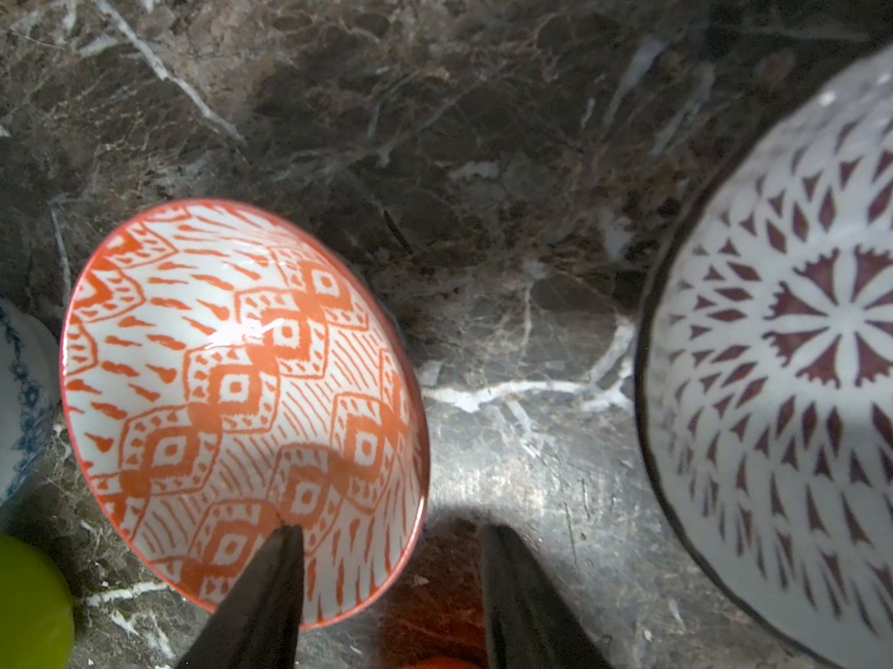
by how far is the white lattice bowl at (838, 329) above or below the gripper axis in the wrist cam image 1.3 inches up in the wrist view.
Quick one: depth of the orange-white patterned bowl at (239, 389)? About 5.9 inches.
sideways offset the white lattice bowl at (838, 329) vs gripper 4.5 inches to the right, more or less.
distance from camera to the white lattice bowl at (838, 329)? About 4.3 inches from the camera.
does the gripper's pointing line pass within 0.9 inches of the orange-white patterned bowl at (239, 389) No
